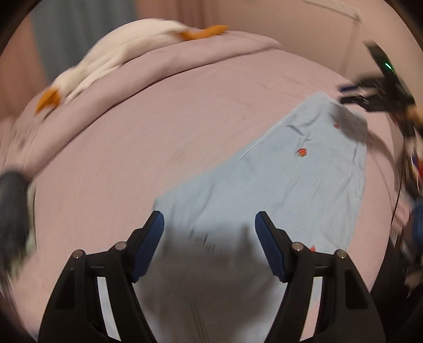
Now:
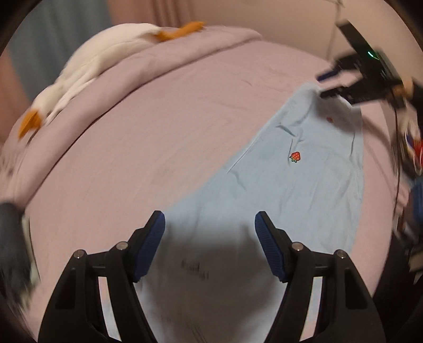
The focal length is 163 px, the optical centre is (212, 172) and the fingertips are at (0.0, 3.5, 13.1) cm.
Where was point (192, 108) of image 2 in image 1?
[211, 103]
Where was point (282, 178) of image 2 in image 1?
[288, 169]
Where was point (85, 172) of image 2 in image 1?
[101, 149]
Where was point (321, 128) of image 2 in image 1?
[328, 132]
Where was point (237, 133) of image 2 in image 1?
[251, 128]
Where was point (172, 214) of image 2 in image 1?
[185, 190]
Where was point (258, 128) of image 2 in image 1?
[270, 126]
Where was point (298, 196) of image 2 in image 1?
[302, 186]
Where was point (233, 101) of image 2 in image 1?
[249, 101]
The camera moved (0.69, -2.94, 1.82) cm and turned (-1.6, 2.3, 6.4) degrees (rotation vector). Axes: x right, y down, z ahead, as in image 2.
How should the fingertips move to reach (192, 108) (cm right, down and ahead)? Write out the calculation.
In image 1: (211, 103)
Lens distortion: too large to triangulate
Depth by eye ≈ 29.6 cm
Right of the camera ≈ -3.8 cm
Down from the camera ≈ -12.3 cm
From the fingertips = (right, down, depth) − fingertips = (-3.8, -12.3, 29.6) − (0.0, 3.5, 13.1) = (-3.8, -15.8, 16.5) cm
Would closing now pinch that exact spot? no
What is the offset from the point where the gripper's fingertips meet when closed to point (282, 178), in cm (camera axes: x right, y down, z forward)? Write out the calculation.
In image 1: (288, 169)
Lens distortion: too large to triangulate
Depth by eye ≈ 19.2 cm
Right of the camera ≈ 8.8 cm
Down from the camera ≈ 0.8 cm
From the fingertips = (right, down, depth) − fingertips = (8.8, 0.8, 19.2) − (0.0, 3.5, 13.1) = (8.8, -2.7, 6.1) cm
Would closing now pinch that exact spot? no
